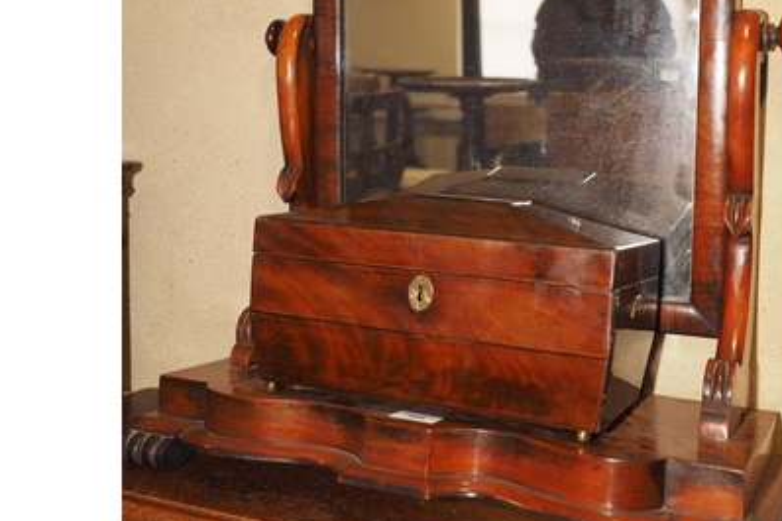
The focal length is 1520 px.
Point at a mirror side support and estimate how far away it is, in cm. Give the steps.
Position in the image: (743, 215)
Edge pixels: (720, 439), (759, 10)
Span in the image = √((759 − 720)² + (439 − 10)²) = 431 px
Real span ≈ 35.8 cm
Depth = focal length × real span ÷ span in the image = 1520 × 35.8 ÷ 431 = 126.3 cm
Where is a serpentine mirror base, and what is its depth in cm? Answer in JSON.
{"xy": [502, 461], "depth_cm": 120.5}
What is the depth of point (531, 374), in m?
1.19
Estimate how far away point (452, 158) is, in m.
1.46
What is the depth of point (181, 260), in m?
1.69
